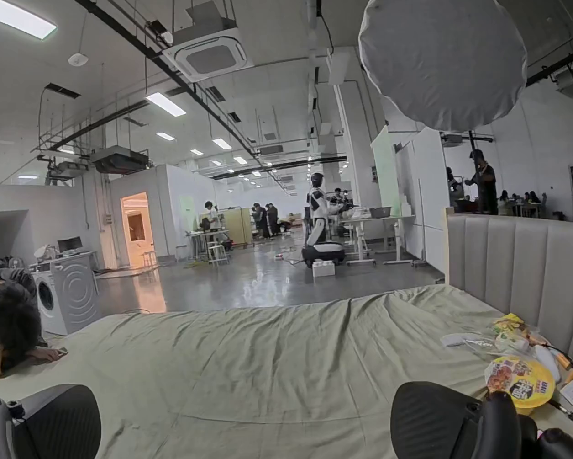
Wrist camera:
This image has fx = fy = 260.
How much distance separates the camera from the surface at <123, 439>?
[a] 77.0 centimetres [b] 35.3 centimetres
b
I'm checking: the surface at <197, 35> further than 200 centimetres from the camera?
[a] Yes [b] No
a
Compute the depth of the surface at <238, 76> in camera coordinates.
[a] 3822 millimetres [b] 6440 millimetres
b
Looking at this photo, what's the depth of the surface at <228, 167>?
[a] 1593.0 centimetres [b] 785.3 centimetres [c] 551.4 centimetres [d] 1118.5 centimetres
b
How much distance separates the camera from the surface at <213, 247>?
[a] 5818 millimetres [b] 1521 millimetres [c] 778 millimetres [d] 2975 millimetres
a
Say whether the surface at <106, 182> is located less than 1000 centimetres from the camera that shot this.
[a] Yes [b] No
a
